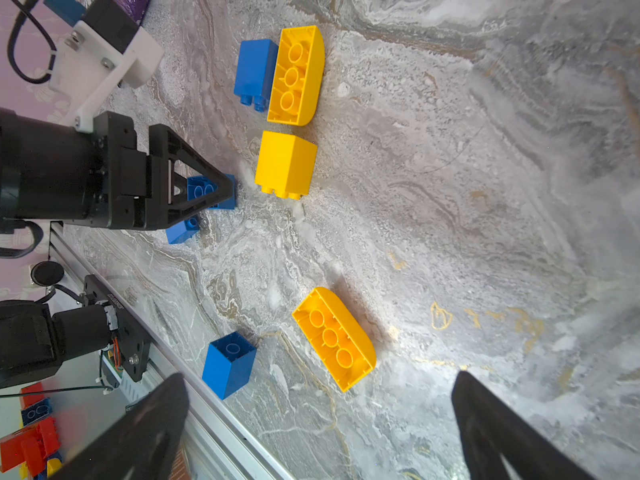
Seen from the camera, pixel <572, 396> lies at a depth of 14.8 cm.
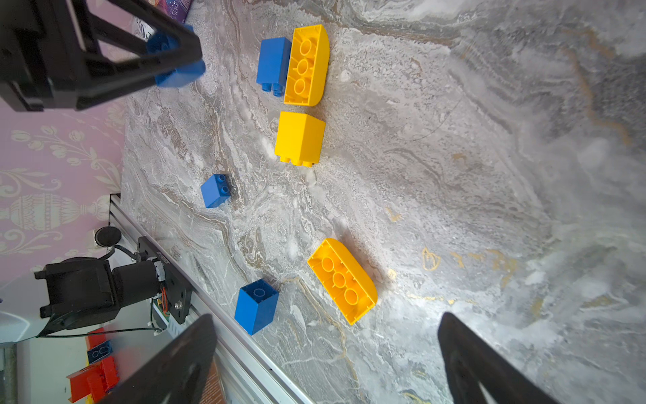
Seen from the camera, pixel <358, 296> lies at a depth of 19.0 cm.
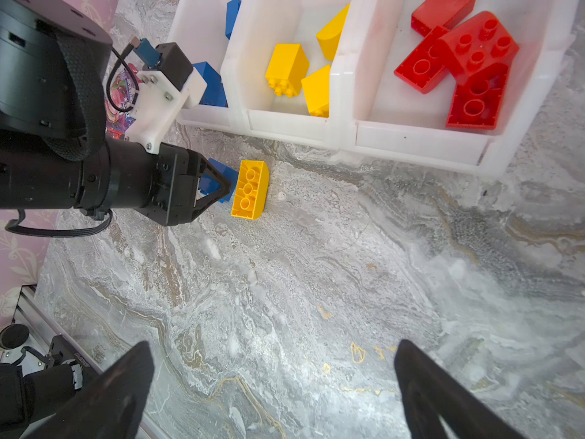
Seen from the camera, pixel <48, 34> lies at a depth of 10.9 cm.
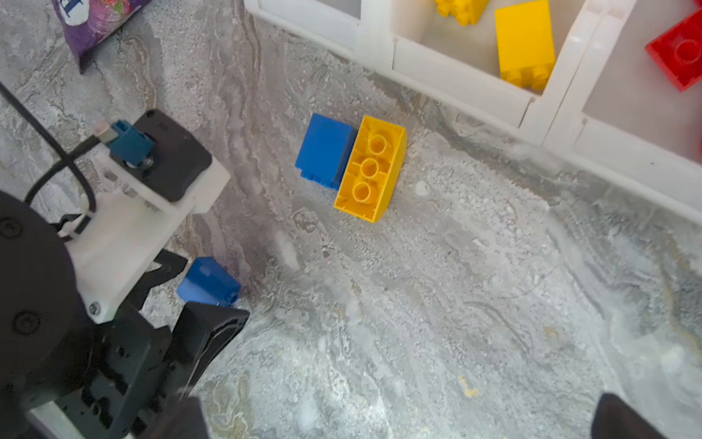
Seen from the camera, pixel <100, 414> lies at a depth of 21.8 cm.
